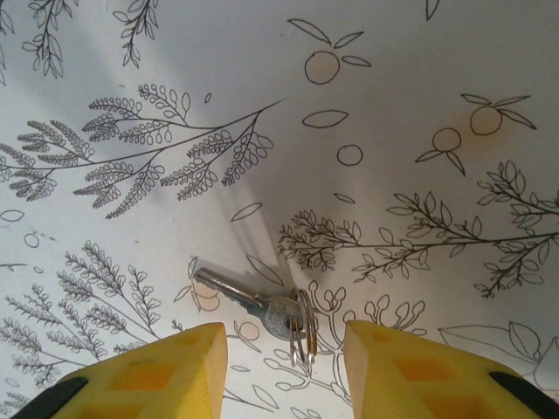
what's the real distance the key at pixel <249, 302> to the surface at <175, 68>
Straight-line distance, the key at pixel <249, 302> to the surface at <175, 68>: 71 millimeters.
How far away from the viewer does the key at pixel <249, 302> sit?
Looking through the camera, the key at pixel <249, 302> is about 106 millimeters away.
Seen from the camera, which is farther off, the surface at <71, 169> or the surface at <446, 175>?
Of the surface at <71, 169> and the surface at <446, 175>, the one with the larger depth is the surface at <71, 169>.
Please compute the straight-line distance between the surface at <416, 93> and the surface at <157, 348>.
A straight line from the surface at <416, 93> to the surface at <157, 348> would be 84 millimeters long.
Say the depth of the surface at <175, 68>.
In camera coordinates, the surface at <175, 68> has a depth of 93 millimeters.
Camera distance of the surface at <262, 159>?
The distance from the camera to the surface at <262, 159> comes out to 93 millimeters.
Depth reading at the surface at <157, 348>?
The z-distance from the camera to the surface at <157, 348> is 76 millimeters.
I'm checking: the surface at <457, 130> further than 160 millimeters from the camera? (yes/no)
no
